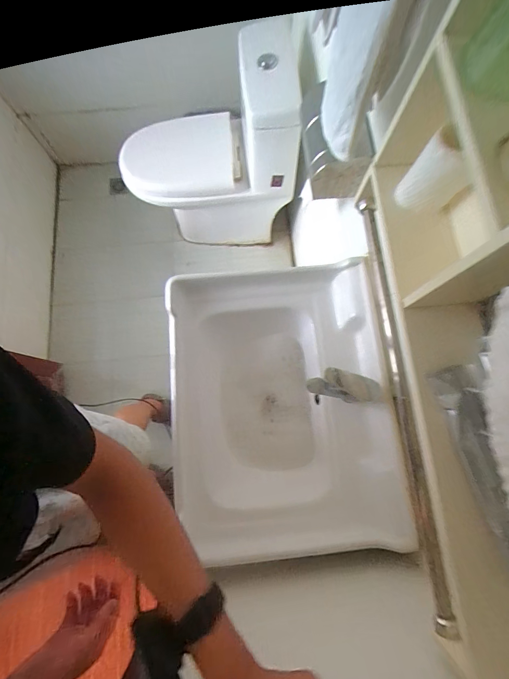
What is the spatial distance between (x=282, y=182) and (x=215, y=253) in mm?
501

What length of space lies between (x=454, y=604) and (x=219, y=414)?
0.53 m

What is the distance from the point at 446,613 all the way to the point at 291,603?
10.75 inches

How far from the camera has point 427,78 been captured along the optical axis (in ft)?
1.06

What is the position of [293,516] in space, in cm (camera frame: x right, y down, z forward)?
(8.0, 36.0, 61.6)

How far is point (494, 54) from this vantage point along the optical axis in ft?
0.86

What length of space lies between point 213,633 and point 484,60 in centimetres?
60.7

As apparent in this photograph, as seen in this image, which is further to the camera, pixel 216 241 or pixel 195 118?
pixel 216 241

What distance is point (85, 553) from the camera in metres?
0.66

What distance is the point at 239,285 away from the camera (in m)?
0.72

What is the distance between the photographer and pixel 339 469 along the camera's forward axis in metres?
0.65

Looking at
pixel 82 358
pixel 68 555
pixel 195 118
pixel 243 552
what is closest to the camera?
pixel 243 552

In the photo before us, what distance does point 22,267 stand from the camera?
1563 millimetres

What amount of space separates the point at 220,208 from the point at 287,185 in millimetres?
283

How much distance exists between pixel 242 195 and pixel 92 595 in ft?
3.91

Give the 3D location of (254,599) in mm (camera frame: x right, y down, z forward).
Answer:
(0, 468, 547)

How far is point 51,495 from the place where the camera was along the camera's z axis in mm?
468

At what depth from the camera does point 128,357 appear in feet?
4.97

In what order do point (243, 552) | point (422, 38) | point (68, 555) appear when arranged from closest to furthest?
point (422, 38), point (243, 552), point (68, 555)

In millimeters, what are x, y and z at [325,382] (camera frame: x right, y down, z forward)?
(137, 84, 582)

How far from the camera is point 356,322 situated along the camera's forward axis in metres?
0.71

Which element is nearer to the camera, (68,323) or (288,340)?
(288,340)

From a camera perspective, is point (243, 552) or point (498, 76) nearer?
point (498, 76)
